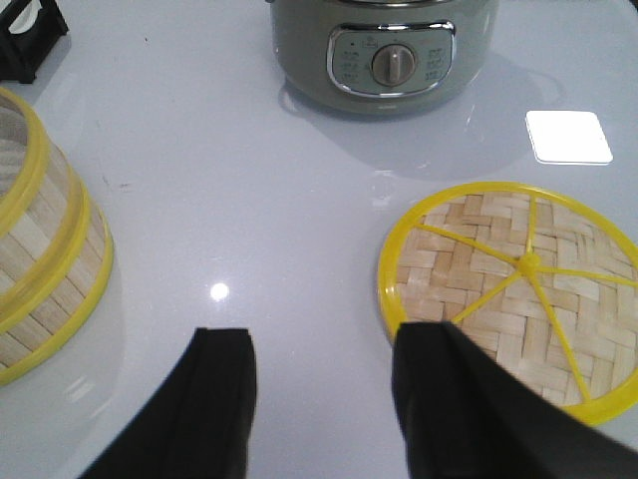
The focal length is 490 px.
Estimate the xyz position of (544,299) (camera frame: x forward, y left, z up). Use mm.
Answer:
(364, -169, -53)

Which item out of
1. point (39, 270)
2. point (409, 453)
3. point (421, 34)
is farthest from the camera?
point (421, 34)

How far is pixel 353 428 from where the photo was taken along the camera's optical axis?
0.348m

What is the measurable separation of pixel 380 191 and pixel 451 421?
0.409 meters

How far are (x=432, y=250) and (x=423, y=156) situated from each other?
0.469ft

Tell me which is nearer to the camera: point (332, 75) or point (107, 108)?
point (332, 75)

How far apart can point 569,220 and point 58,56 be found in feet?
2.057

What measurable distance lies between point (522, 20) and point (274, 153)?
0.401 meters

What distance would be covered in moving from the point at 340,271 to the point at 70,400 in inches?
9.06

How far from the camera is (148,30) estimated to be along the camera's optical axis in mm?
669

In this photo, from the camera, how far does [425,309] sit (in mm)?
374

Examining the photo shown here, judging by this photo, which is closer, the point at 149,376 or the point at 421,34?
the point at 149,376

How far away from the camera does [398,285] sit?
39.0 centimetres

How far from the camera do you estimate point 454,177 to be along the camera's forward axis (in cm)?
49.3

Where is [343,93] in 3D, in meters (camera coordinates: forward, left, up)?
(0.501, -0.028, 0.137)

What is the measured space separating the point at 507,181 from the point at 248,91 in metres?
0.309

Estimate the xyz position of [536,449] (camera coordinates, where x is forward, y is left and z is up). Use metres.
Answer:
(0.069, -0.031, -0.031)

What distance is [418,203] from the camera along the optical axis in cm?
44.9

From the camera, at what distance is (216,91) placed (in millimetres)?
586

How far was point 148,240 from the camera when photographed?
45.4 centimetres

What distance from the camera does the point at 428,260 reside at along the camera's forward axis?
39.9 cm

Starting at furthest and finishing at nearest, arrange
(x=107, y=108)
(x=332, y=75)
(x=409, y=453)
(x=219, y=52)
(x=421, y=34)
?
(x=219, y=52) → (x=107, y=108) → (x=332, y=75) → (x=421, y=34) → (x=409, y=453)
